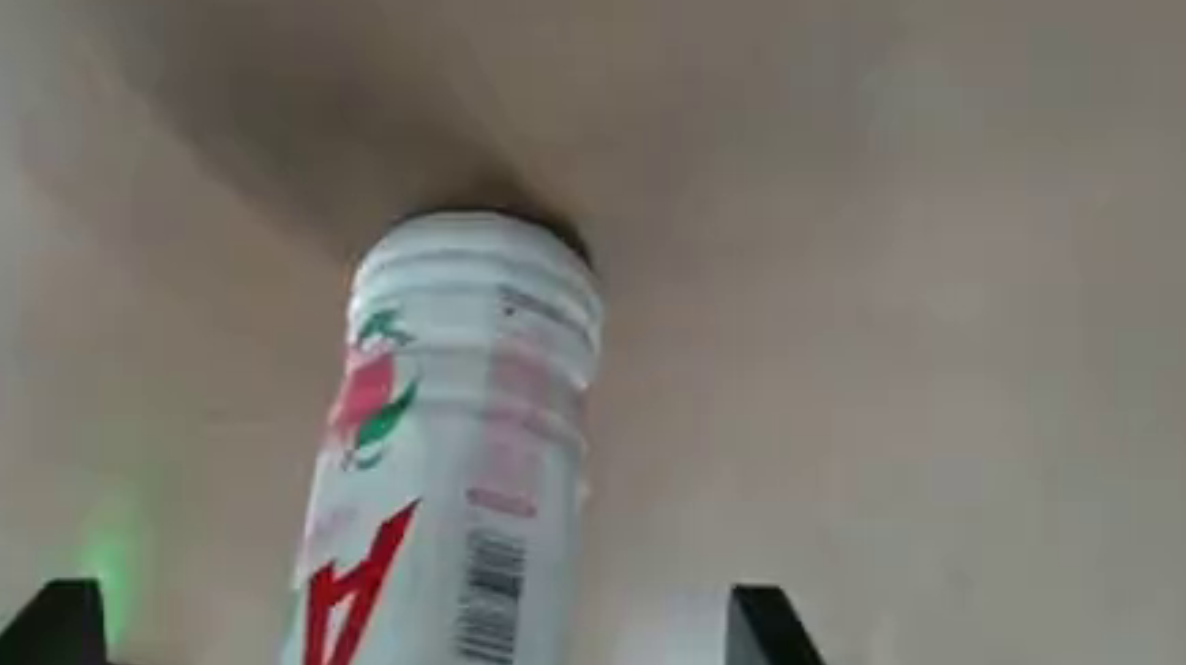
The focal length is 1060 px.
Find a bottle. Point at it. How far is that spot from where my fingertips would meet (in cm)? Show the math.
Where the fingertips would meet: at (423, 598), depth ~ 15.6 cm
Bottle: at (434, 513), depth ~ 22.0 cm
Forward = object depth - fingertip depth = 22.0 - 15.6 = 6.4 cm
Right of the fingertips ~ -0.1 cm
Down from the fingertips ~ 0.3 cm
Distance = sqrt(forward**2 + right**2 + down**2) = sqrt(6.4**2 + (-0.1)**2 + 0.3**2) = 6.4 cm
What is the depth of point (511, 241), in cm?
26.0
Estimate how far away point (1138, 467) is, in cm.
33.8
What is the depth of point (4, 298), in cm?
33.4
